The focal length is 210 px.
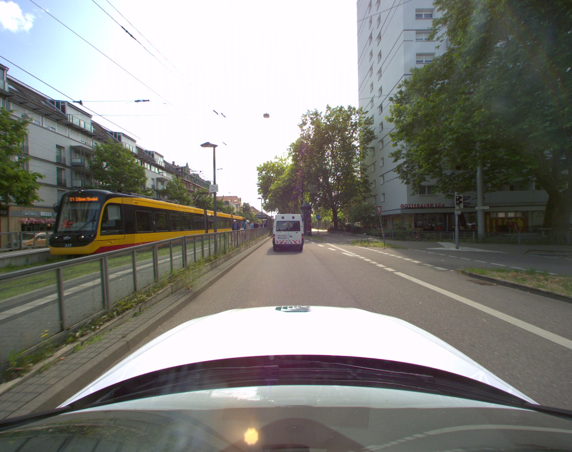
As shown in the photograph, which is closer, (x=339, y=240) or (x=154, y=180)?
(x=339, y=240)

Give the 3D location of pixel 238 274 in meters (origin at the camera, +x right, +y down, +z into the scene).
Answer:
(-1.69, 1.61, 7.00)

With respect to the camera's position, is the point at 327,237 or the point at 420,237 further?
the point at 327,237

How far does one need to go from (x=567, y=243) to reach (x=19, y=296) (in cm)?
2666

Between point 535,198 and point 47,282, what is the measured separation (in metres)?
43.2

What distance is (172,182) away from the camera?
151 ft

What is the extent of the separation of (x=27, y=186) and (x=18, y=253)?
37.4 ft

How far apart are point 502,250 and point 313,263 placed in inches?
458

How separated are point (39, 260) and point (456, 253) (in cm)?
2029

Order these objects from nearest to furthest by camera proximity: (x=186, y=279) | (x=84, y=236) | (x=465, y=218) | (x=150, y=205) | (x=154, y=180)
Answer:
(x=186, y=279), (x=84, y=236), (x=150, y=205), (x=465, y=218), (x=154, y=180)

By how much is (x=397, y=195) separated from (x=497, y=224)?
486 inches

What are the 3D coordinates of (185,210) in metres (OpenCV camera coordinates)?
(-8.81, -1.19, 17.96)

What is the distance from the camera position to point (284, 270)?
7636mm

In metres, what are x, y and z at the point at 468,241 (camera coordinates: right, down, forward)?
(14.89, 1.40, 17.81)

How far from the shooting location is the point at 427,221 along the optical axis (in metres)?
31.4

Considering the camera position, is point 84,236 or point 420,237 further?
point 420,237

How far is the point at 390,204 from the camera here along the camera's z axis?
31.3 metres

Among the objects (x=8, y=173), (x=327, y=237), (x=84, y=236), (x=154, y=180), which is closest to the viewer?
(x=84, y=236)

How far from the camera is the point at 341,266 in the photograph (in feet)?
26.9

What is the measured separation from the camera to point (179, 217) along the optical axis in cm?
1707

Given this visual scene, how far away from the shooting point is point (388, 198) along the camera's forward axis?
31.8m

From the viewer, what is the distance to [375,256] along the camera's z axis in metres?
10.7

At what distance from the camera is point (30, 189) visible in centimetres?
1728
